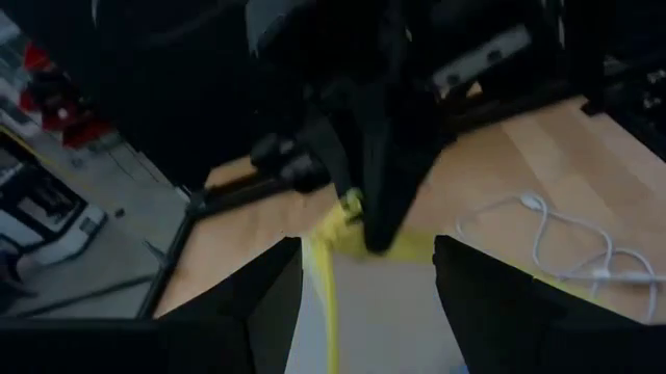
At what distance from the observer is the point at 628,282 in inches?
11.99

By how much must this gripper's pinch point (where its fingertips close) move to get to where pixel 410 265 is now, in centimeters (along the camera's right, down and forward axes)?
(8.2, 7.4, 30.5)

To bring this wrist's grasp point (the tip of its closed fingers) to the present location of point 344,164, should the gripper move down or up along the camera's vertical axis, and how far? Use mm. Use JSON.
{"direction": "up", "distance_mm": 32}

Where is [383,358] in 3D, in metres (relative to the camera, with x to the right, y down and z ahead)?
(0.050, 0.175, 0.347)

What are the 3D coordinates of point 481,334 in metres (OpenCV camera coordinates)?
(0.033, 0.033, 0.077)

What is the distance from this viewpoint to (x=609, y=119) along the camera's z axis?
17.54 inches

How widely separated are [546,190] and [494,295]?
0.407m

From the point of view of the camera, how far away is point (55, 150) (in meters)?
3.478

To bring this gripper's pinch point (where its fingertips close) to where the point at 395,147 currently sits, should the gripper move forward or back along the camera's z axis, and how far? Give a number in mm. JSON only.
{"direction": "forward", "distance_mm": 59}

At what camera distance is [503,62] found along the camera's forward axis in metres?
0.159

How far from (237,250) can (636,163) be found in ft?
1.868

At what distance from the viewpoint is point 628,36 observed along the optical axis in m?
0.469

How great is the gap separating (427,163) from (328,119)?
58 mm

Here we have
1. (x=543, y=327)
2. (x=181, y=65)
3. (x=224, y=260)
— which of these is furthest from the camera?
(x=181, y=65)

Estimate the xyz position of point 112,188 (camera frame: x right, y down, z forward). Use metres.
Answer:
(-2.547, -0.018, 3.825)

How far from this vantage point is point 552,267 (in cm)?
34.2

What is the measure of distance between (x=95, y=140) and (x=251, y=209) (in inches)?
156.69

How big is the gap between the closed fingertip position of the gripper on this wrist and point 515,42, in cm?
11.5

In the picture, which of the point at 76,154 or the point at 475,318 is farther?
the point at 76,154

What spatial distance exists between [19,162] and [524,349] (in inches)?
160.91

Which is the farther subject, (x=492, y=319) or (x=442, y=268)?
(x=442, y=268)

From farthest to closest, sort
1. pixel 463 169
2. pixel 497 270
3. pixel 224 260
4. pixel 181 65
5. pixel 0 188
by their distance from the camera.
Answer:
pixel 0 188 > pixel 181 65 > pixel 224 260 > pixel 463 169 > pixel 497 270

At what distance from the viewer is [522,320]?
0.062 m

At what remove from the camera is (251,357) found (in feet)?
0.199

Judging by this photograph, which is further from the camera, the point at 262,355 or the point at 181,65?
the point at 181,65

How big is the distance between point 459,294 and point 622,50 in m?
0.585

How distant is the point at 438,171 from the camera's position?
1.688 feet
